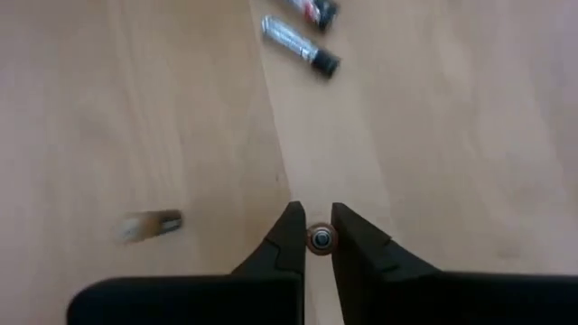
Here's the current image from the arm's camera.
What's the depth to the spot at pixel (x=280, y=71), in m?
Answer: roughly 0.154 m
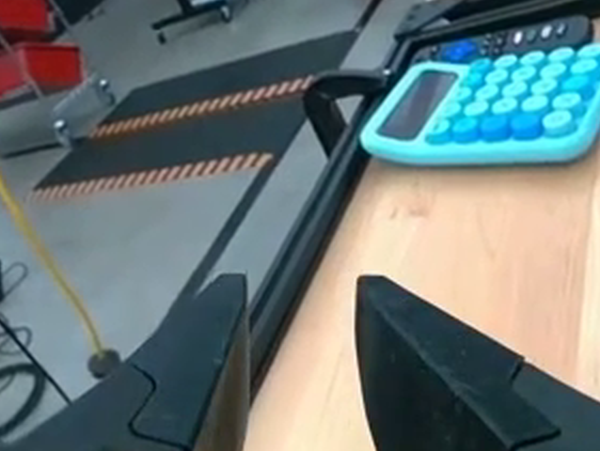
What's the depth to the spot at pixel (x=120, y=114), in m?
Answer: roughly 3.650 m
